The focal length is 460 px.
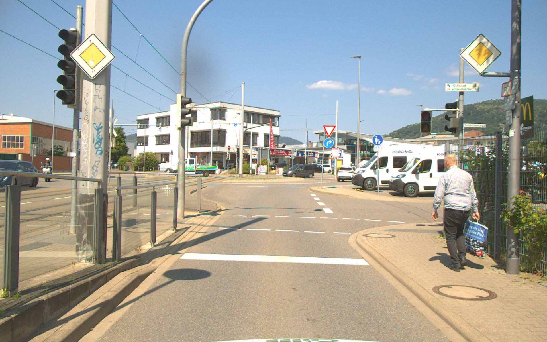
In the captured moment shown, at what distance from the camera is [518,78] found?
659cm

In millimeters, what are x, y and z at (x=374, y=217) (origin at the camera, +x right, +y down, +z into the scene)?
(3122, 1524, 14819)

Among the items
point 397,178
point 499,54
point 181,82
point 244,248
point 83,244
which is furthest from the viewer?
point 397,178

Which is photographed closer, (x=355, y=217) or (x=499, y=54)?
(x=499, y=54)

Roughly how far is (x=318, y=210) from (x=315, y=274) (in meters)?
9.73

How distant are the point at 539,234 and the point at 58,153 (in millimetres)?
61026

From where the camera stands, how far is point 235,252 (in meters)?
8.16

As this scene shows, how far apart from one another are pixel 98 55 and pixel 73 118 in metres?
3.34

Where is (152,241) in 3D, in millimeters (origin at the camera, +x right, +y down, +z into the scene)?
(-2239, 1240, 8204)

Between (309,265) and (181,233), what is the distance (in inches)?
148

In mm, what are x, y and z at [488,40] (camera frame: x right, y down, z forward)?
(3016, -1743, 6598)

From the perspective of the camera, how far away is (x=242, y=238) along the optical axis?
9.75m

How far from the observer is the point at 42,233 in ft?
28.8

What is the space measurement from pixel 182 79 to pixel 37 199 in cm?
717

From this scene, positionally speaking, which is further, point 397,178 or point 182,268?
point 397,178

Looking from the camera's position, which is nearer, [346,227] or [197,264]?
[197,264]

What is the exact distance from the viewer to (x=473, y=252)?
6917mm

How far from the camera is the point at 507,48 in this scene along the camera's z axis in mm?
6544

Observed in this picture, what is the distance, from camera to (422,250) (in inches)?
336

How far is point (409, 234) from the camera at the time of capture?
10664 millimetres

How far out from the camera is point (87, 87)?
30.2 ft

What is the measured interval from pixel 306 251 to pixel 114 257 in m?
3.40

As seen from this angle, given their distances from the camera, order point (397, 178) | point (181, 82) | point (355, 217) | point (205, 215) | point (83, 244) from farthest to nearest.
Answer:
point (397, 178) → point (355, 217) → point (205, 215) → point (181, 82) → point (83, 244)
